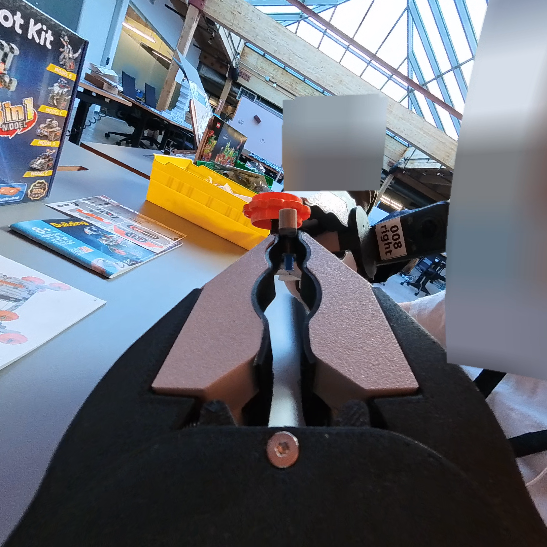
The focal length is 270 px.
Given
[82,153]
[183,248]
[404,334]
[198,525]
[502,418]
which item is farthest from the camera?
[82,153]

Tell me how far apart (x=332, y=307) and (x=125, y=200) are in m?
0.59

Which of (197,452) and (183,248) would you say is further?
(183,248)

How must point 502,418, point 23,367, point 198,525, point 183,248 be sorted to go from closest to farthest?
point 198,525 < point 23,367 < point 502,418 < point 183,248

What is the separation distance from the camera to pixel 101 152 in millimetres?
824

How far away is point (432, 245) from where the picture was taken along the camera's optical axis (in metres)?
0.24

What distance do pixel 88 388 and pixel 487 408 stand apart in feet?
0.80

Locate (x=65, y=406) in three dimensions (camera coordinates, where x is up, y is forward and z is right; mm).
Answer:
(-87, 198, -137)

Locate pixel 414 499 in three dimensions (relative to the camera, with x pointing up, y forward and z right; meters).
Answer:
(-0.036, 0.044, 0.023)

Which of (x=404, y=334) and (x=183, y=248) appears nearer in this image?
(x=404, y=334)

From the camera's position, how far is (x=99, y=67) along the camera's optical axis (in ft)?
8.46

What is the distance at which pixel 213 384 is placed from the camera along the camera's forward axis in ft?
0.22

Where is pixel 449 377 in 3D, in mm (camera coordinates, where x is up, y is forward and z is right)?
(-25, 65, 43)

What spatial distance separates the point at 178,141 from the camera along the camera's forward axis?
14.923 feet

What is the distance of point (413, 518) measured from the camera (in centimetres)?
4.3

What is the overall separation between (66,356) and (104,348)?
27mm

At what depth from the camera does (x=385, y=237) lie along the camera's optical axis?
272 mm

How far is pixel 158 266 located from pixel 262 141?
3.85 metres

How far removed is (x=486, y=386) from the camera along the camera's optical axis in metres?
0.26

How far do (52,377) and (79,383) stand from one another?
0.02 meters

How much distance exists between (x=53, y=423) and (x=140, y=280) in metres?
0.19

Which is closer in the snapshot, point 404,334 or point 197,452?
point 197,452

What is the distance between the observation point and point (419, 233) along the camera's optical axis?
24.4 cm
